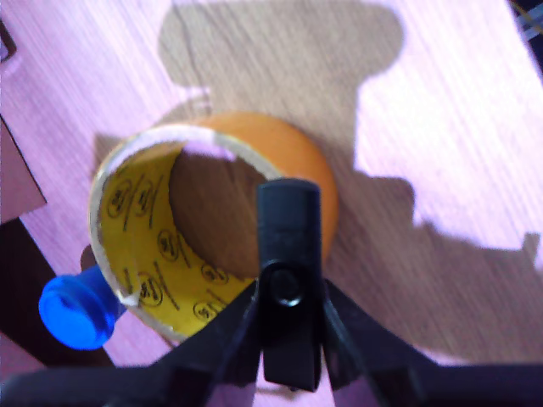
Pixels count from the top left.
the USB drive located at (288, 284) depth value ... 111 millimetres.
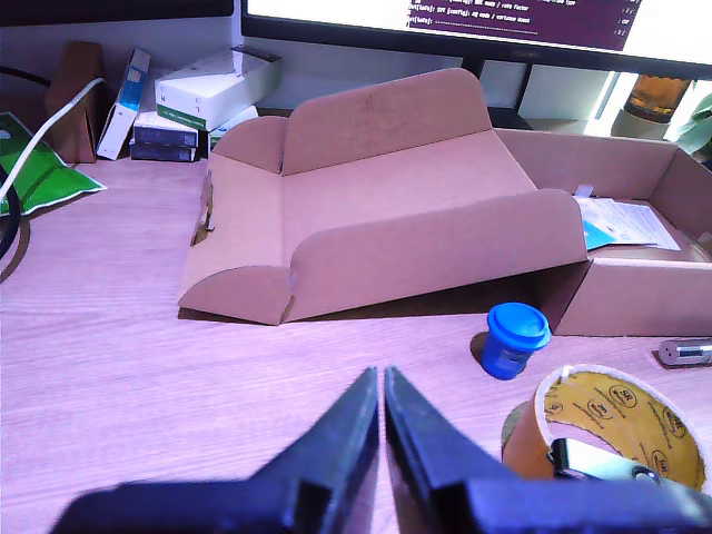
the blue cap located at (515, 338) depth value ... 295 millimetres.
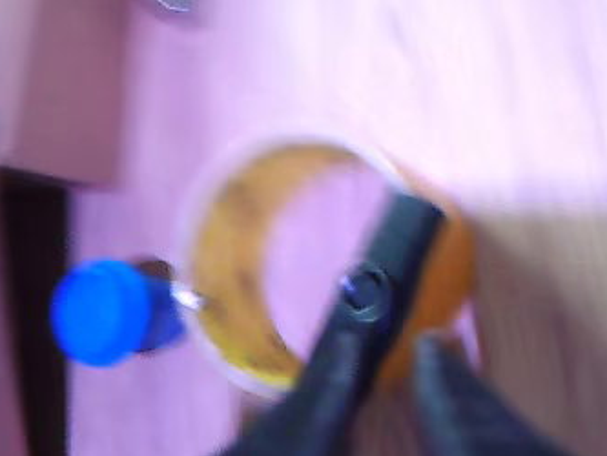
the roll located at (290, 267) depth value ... 304 millimetres.
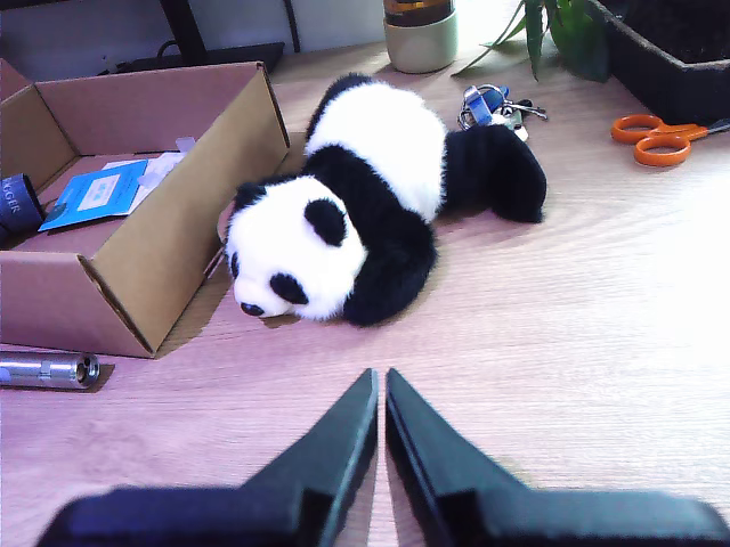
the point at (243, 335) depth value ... 280 millimetres.
